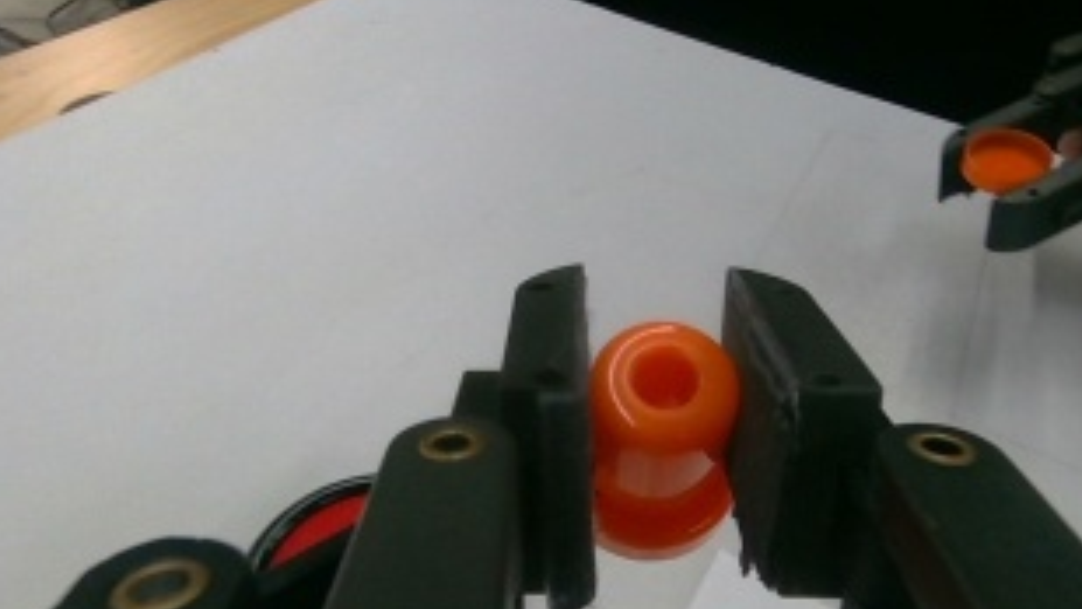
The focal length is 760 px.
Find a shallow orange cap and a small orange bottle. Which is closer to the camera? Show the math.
Shallow orange cap: pixel (1006, 152), depth ≈ 25.0 cm
Small orange bottle: pixel (667, 393), depth ≈ 9.9 cm
Compare the depths: 9.9 < 25.0
Closer to the camera: small orange bottle
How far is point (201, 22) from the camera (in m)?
0.437
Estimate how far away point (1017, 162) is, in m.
0.248
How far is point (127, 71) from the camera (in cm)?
38.8
